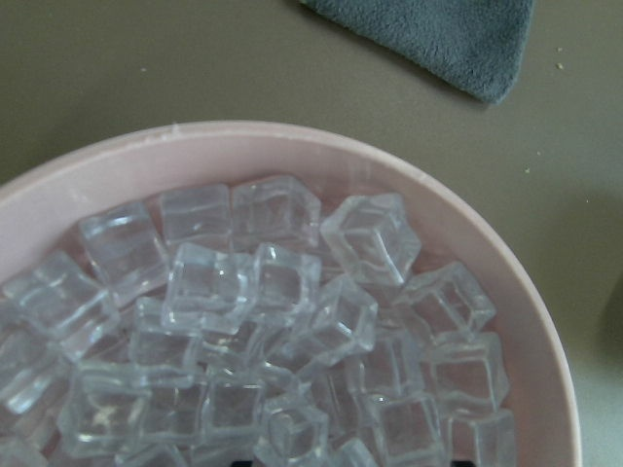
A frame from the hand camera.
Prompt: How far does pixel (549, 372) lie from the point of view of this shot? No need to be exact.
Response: 16 cm

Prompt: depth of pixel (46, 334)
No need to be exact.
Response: 13 cm

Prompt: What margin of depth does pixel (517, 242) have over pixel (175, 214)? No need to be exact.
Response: 12 cm

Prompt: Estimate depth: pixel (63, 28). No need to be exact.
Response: 19 cm

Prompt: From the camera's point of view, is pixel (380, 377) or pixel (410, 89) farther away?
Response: pixel (410, 89)

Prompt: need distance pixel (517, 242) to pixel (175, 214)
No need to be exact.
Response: 20 cm

